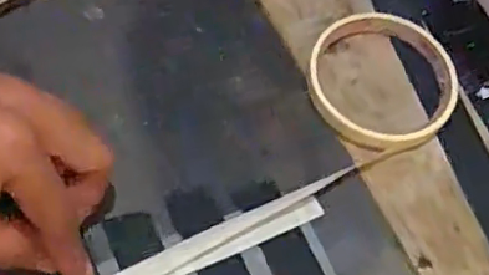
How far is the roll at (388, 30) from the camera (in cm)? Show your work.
Endpoints: (308, 81), (458, 81)
True span ≈ 8.9 cm
Span in the image = 458 − 308 = 150 px
Focal length ≈ 720 px
Distance from the camera = focal length × true span / span in the image = 720 × 8.9 / 150 = 42.7 cm
